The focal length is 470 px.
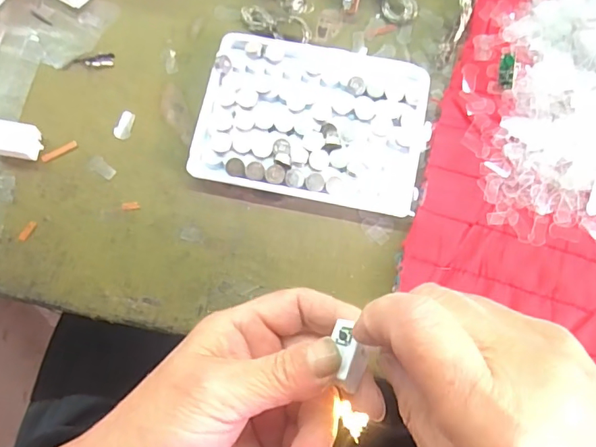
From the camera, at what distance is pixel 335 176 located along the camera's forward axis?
27.0cm

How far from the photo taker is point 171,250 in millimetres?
274

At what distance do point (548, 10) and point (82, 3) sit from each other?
0.986 ft

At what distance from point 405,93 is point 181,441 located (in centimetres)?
21.8

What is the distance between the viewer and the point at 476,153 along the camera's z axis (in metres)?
0.276

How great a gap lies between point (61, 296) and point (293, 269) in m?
0.131

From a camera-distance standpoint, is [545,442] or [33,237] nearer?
[545,442]

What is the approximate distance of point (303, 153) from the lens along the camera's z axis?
10.67 inches

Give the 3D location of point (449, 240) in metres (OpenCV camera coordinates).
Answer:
(0.086, 0.010, 0.266)

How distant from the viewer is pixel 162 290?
0.881 feet

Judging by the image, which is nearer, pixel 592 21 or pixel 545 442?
pixel 545 442

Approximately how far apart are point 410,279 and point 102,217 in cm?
18.0

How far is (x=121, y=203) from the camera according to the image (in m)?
0.279

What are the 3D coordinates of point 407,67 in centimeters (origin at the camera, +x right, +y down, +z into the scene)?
(6.8, -9.7, 29.2)

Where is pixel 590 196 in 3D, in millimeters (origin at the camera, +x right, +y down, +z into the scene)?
(170, -16, 269)

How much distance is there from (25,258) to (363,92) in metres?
0.219

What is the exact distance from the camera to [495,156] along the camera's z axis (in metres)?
0.276

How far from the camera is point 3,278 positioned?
0.271m

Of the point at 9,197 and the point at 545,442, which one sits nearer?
the point at 545,442

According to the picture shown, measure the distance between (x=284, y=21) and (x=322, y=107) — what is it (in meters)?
0.069

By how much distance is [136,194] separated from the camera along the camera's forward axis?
282 mm
